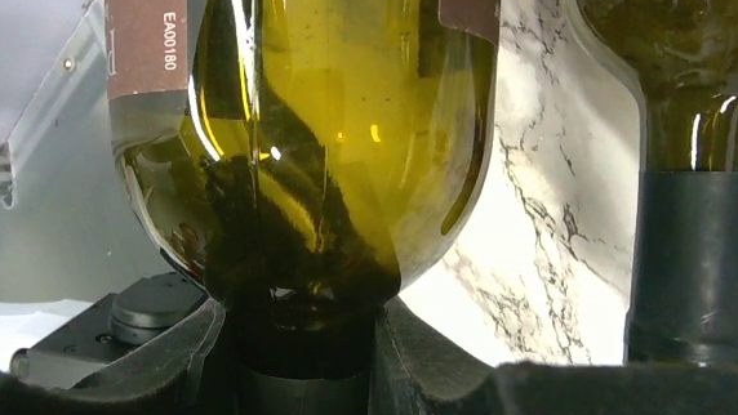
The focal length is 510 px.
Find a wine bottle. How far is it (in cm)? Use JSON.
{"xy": [301, 50], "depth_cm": 8.1}
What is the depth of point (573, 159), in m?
0.218
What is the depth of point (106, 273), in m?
0.422
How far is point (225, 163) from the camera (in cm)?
8.6
